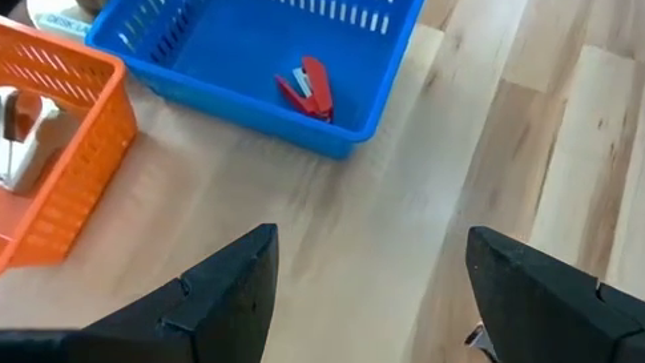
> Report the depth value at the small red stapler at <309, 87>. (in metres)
~0.259 m
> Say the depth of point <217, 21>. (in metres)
~0.291 m
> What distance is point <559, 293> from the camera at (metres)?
~0.070 m
